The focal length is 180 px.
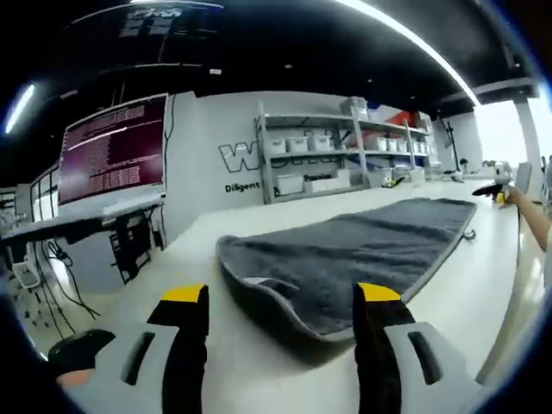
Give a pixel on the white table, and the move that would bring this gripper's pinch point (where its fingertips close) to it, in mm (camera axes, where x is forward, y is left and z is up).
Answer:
[198,250], offset (246, 177, -47)

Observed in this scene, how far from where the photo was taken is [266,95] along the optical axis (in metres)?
2.802

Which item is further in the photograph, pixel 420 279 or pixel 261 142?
pixel 261 142

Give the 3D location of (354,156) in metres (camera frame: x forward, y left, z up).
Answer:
(3.164, -1.409, 0.946)

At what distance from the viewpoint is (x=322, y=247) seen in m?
0.275

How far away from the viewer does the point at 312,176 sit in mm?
3063

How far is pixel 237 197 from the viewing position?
9.141ft

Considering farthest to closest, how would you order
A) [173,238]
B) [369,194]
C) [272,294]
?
[173,238] > [369,194] > [272,294]

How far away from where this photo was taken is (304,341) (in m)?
0.108

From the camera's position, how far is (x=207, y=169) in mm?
2606

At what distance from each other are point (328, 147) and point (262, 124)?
1.015 metres

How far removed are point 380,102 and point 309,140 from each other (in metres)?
2.662

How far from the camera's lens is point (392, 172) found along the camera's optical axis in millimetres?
2776

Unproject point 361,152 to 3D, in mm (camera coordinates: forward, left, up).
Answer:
(2524, -1266, 836)

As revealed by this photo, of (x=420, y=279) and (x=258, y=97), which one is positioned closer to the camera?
(x=420, y=279)

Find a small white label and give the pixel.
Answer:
(256,280)

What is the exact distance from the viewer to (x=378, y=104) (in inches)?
135.32

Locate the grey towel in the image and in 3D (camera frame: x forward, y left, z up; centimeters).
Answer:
(345, 254), at (23.9, -9.2, -6.8)

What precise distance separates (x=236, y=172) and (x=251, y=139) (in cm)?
58.6

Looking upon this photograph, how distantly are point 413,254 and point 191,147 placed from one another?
2901 mm
